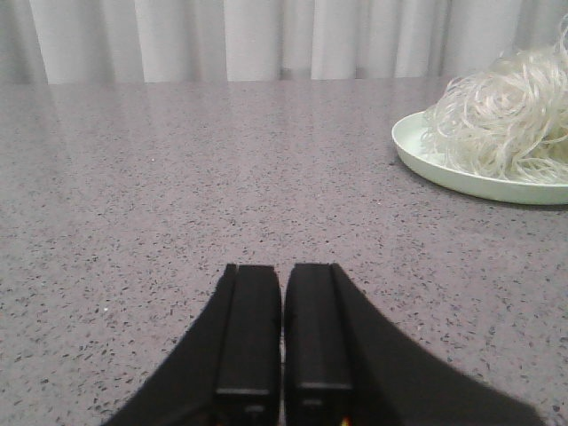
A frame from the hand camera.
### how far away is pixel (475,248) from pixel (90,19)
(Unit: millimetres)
659 millimetres

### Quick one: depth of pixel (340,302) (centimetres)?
9.4 centimetres

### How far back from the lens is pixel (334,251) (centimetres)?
26.0 centimetres

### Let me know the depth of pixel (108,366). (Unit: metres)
0.187 metres

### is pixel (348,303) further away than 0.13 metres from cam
No

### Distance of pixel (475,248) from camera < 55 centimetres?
Yes

